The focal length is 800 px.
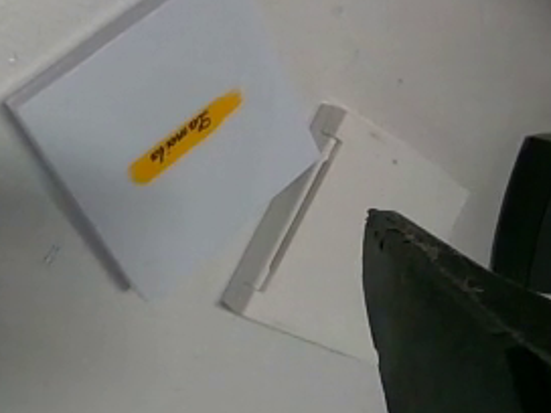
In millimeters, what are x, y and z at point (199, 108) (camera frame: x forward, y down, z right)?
(237, -30, -23)

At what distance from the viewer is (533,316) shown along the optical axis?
0.098 m

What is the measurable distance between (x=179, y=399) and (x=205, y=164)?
0.085m

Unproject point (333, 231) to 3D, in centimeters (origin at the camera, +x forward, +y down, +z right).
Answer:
(28.8, 0.9, 2.0)

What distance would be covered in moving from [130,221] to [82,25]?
6.0 centimetres

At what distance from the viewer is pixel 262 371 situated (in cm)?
29.5

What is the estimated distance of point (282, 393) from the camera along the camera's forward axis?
30.6cm

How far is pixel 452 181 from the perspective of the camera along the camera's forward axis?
1.036 ft

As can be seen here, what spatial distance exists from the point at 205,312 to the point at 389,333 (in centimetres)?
14.4

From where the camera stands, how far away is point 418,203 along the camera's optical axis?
0.308m

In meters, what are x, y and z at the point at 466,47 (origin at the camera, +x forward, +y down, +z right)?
(0.306, -0.060, 0.071)

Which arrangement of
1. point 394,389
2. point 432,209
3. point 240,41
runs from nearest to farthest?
1. point 394,389
2. point 240,41
3. point 432,209

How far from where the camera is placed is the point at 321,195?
277 mm

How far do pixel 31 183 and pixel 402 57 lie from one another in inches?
5.55

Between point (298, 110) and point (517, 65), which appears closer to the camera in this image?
point (298, 110)

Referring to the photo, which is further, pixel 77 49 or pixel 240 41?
pixel 240 41

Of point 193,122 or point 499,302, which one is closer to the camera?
point 499,302

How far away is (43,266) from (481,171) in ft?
0.609

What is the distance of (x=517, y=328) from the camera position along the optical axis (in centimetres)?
9.3

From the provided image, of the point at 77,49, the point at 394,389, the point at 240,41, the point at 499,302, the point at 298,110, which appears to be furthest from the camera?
the point at 298,110

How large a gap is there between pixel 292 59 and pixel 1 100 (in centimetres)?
9.8

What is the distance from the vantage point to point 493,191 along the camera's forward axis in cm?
34.1

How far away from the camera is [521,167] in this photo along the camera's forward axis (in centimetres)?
34.4
